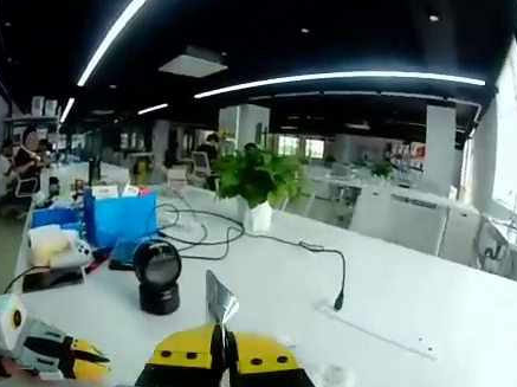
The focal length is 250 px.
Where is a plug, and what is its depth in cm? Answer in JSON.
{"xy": [338, 300], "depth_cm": 46.1}
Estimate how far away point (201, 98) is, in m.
5.273
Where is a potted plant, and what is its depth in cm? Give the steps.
Location: (256, 178)
Endpoints: (236, 198), (289, 156)
Apparent span = √((289 - 236)² + (198 - 156)²) = 68 px
Real span ≈ 25.4 cm
Depth = focal length · real span / apparent span = 250 · 25.4 / 68 = 93.4 cm
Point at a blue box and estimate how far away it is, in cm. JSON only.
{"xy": [120, 217], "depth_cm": 70.8}
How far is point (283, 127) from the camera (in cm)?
539.3
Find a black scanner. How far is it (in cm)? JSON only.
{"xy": [159, 276], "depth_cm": 42.4}
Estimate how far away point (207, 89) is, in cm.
486.5
